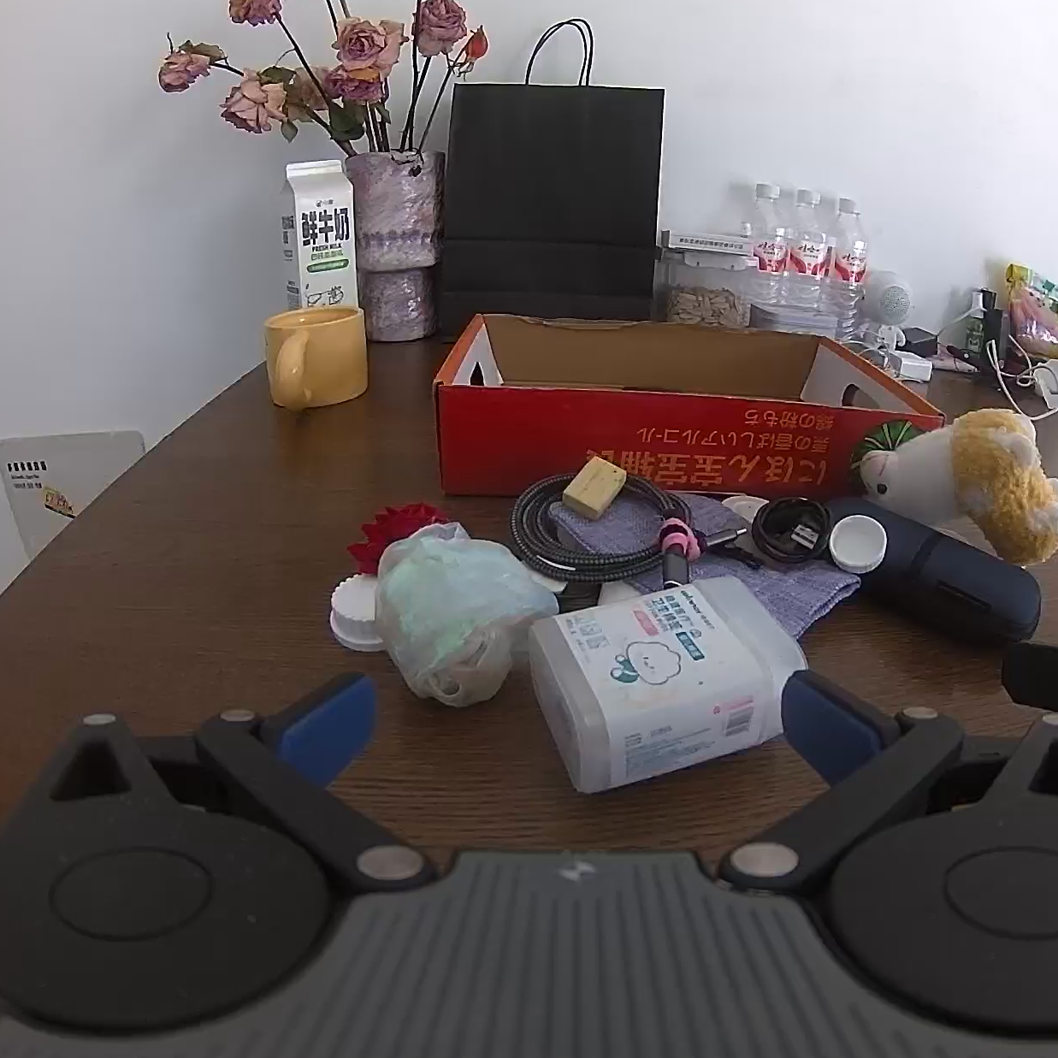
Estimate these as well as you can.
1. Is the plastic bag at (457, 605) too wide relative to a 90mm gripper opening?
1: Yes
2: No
2
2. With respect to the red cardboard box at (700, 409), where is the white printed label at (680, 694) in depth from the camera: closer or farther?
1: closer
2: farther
1
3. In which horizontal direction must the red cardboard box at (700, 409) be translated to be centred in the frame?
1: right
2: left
2
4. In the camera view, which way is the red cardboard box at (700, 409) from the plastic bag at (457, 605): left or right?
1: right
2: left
1
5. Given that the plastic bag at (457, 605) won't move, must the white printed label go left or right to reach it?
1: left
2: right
1
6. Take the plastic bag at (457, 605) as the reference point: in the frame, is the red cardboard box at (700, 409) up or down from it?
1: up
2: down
1
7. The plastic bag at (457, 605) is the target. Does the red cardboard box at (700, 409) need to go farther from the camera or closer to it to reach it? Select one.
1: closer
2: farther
1
